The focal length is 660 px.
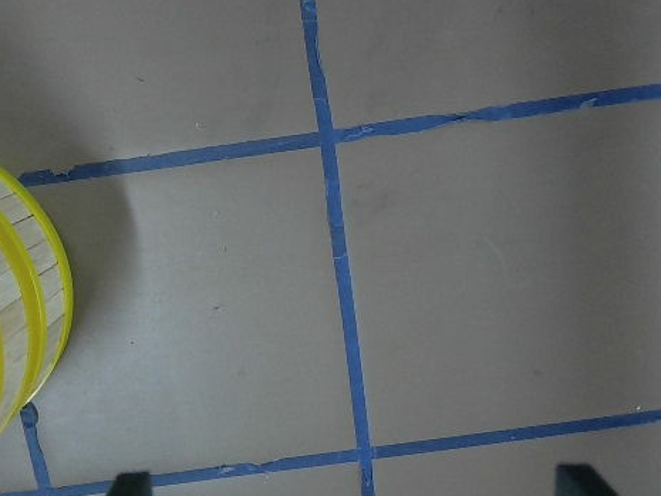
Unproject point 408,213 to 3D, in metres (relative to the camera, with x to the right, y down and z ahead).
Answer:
(0.055, -0.024, 0.468)

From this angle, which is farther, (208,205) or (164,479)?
(164,479)

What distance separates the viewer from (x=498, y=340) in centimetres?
49.2

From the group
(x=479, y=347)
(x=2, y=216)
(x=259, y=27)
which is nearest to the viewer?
(x=2, y=216)

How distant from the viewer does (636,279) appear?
48.7 centimetres

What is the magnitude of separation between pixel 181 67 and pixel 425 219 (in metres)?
0.20

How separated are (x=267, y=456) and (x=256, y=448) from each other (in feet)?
0.04

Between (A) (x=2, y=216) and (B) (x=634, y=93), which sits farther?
(B) (x=634, y=93)

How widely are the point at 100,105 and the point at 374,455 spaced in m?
0.32

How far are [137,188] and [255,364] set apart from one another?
0.504ft

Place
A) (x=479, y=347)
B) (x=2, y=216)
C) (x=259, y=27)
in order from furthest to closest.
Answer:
(x=479, y=347)
(x=259, y=27)
(x=2, y=216)

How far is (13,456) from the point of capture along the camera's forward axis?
49.3 centimetres

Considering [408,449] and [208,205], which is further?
[408,449]

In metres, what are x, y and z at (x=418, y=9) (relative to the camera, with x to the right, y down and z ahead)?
(0.058, -0.157, 0.437)

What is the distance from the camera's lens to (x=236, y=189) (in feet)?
1.50

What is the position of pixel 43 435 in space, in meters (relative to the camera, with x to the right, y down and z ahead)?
(-0.217, 0.142, 0.490)

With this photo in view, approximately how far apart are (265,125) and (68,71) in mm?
136

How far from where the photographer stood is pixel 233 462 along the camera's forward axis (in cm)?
50.3

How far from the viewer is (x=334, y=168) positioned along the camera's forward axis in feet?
1.50

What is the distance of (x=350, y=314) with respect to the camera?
18.98 inches

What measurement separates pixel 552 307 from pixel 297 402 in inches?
7.84

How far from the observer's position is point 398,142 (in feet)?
1.50

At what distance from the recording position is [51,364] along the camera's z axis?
448 mm
